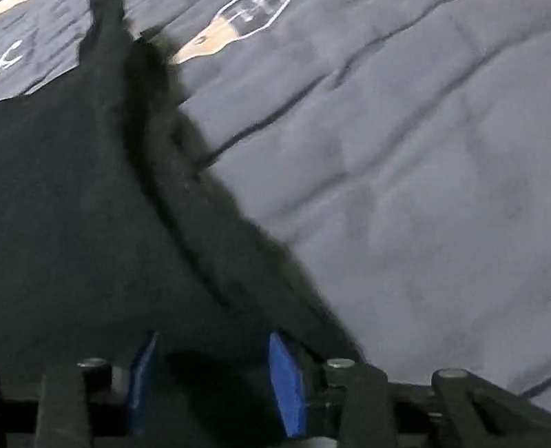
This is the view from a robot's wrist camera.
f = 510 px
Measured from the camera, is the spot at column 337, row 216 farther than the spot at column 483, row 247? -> yes
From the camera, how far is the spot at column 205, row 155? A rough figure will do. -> approx. 24 centimeters
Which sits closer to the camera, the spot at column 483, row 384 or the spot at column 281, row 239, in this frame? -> the spot at column 483, row 384
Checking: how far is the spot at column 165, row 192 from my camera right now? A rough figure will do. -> approx. 22 centimeters
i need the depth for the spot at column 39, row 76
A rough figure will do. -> approx. 42 centimeters
